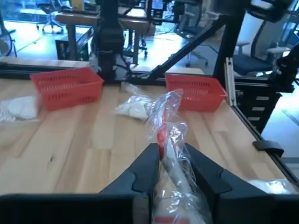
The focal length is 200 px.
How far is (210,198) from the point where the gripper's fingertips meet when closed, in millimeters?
50

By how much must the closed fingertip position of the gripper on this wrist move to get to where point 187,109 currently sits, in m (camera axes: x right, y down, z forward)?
(0.087, -0.027, 0.420)

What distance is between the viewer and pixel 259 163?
38.8cm

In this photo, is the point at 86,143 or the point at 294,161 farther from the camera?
the point at 294,161

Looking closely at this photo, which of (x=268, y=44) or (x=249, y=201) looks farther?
(x=268, y=44)

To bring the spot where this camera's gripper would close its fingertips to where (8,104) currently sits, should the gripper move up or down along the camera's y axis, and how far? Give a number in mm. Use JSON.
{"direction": "up", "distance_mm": 38}

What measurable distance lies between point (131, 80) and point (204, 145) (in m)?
0.318

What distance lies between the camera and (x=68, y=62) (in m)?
0.771

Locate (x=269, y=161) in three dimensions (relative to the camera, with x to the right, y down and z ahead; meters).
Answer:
(0.241, 0.098, 0.395)

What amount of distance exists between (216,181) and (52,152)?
0.368 metres

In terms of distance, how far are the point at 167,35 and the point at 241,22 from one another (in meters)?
3.386

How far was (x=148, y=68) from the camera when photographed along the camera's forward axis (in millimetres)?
692

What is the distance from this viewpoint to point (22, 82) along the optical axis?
1.943 ft

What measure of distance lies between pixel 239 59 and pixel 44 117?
2.512 m

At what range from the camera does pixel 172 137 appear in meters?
0.106

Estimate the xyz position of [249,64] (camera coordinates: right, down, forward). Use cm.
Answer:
(116.5, -55.1, 233.8)

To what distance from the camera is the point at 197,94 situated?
503 mm

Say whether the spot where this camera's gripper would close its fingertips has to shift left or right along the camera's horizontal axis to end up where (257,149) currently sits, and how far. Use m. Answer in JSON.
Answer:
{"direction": "right", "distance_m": 0.218}

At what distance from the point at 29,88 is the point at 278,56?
8.110 ft

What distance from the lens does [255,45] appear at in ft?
8.495

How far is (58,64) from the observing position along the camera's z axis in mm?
740

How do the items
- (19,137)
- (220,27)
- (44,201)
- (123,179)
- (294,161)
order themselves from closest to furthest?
(44,201)
(123,179)
(19,137)
(220,27)
(294,161)

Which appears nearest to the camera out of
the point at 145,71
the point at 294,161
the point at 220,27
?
the point at 220,27

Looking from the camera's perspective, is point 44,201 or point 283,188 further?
point 283,188

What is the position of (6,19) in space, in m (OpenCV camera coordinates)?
(-2.542, -1.657, 3.607)

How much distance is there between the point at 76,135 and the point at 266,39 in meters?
2.838

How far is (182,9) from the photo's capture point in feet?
5.663
